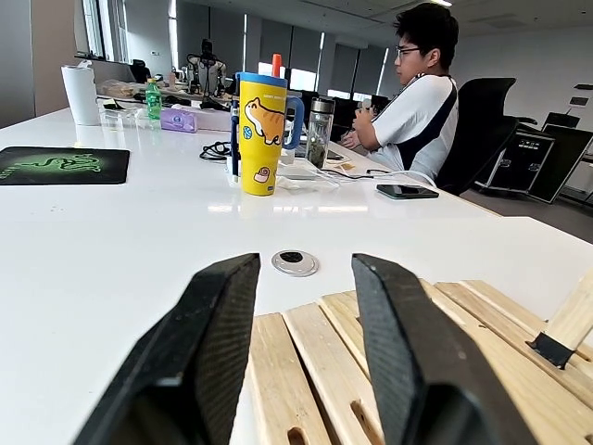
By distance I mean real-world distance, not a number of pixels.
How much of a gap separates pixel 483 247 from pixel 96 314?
1.735 ft

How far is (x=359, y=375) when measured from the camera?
18.9 cm

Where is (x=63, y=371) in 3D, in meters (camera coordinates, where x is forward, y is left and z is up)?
(0.186, 0.160, -0.086)

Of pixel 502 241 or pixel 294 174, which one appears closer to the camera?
pixel 502 241

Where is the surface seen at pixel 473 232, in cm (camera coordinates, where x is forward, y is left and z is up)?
(52.9, -32.1, 1.9)

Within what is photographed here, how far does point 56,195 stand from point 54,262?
211 mm

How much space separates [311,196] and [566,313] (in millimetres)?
442

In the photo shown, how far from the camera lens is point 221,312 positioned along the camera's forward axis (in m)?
0.07

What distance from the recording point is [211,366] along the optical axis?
0.200 ft

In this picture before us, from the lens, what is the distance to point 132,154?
68.1 centimetres

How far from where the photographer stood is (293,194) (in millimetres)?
588

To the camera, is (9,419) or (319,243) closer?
(9,419)

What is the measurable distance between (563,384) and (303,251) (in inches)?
10.44

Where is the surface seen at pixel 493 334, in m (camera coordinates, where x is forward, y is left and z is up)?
(0.241, -0.164, -0.079)

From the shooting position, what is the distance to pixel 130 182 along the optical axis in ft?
1.71

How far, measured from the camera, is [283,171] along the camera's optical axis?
0.65m

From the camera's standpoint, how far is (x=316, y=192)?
61.3 centimetres

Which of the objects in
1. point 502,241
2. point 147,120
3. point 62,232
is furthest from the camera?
point 147,120

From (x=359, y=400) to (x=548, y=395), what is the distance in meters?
0.14

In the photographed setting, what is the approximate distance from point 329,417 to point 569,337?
20.2 cm

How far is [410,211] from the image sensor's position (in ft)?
1.91

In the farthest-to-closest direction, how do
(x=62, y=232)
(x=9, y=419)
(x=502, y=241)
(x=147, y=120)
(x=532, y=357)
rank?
(x=147, y=120) > (x=502, y=241) > (x=62, y=232) > (x=532, y=357) > (x=9, y=419)

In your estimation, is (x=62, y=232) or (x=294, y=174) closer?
(x=62, y=232)
